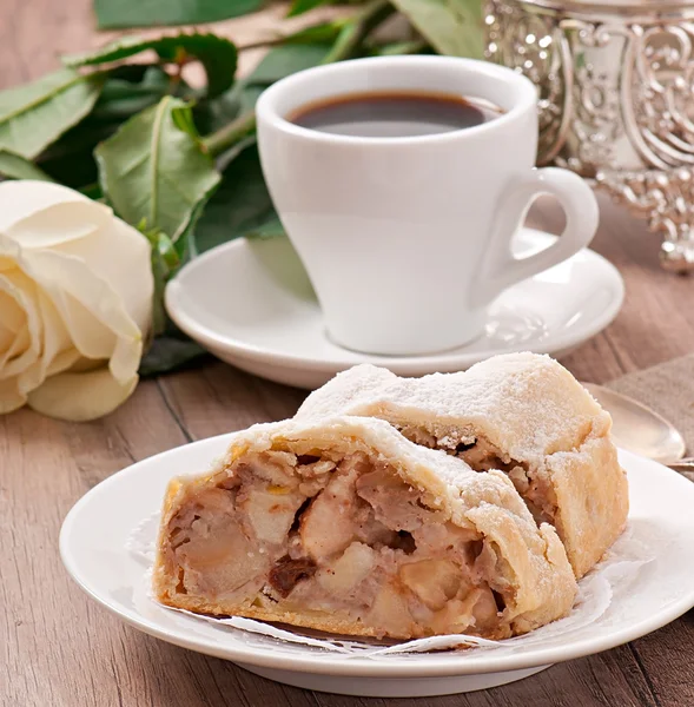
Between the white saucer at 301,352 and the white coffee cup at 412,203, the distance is 57 mm.
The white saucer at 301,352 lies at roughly 560 mm from the camera.
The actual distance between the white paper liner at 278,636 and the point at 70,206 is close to 183 mm.
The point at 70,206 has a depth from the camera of 551 mm.
